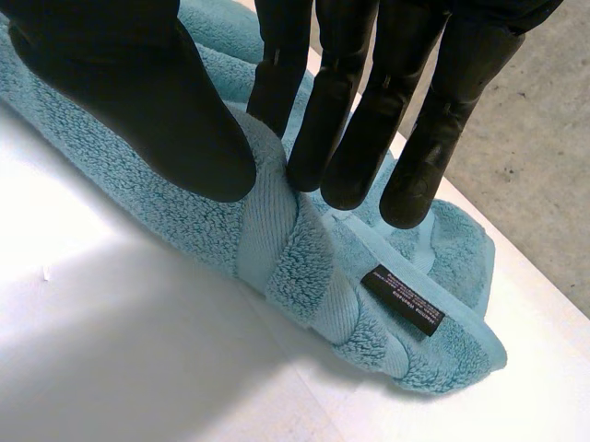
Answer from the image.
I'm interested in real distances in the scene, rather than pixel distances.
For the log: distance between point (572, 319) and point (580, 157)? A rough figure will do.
distance from point (572, 319) to point (580, 157) is roughly 23 cm

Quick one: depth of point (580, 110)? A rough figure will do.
The distance between the camera and point (580, 110) comes out to 51 cm.

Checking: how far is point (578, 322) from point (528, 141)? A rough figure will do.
The distance of point (578, 322) from point (528, 141) is about 27 cm.

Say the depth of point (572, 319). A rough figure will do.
Point (572, 319) appears at a camera distance of 51 cm.

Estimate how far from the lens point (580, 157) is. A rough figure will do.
From where the picture was taken, point (580, 157) is about 52 cm away.

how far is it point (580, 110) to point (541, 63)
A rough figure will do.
The distance from point (580, 110) to point (541, 63) is 9 cm.

